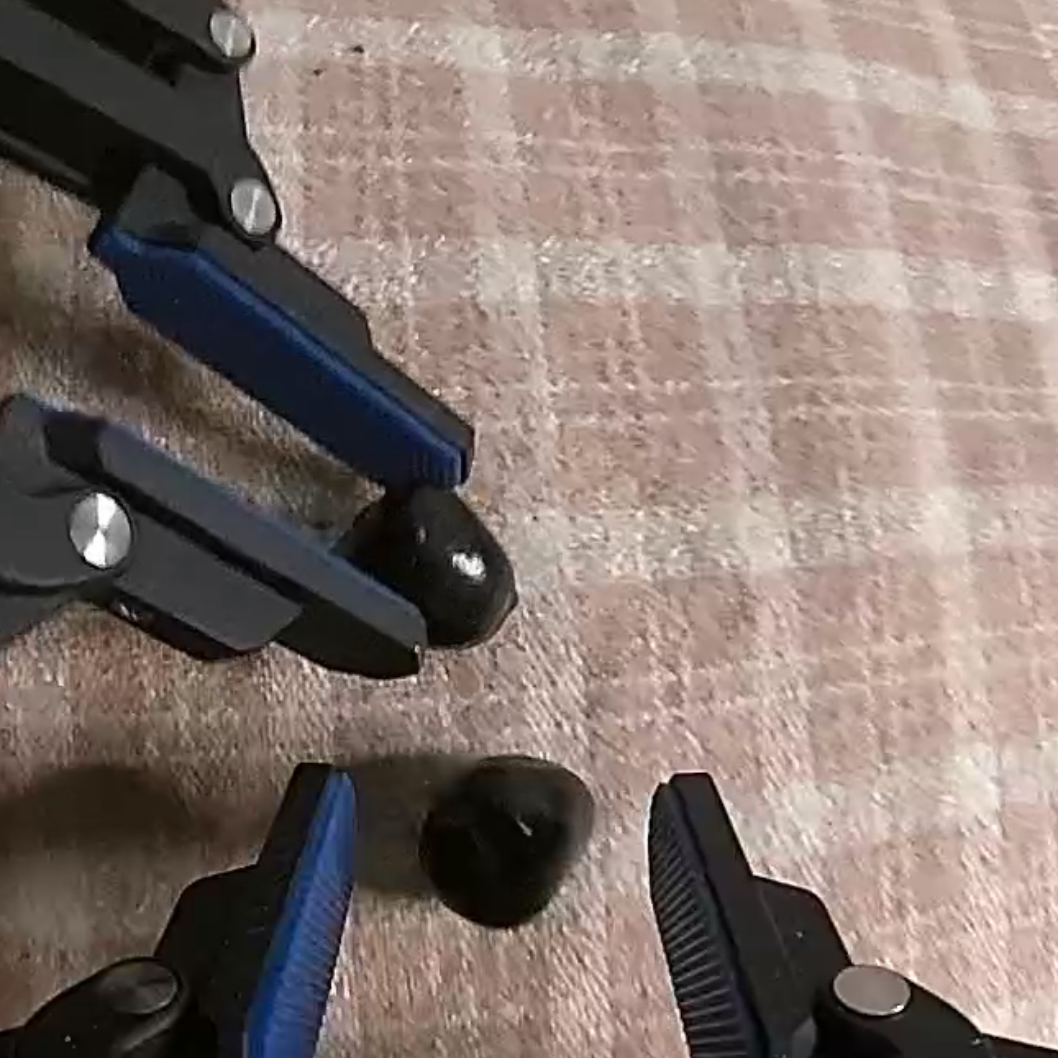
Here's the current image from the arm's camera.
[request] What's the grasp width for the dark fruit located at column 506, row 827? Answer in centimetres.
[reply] 2.0
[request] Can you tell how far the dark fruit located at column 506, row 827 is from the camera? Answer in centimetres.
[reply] 13.0
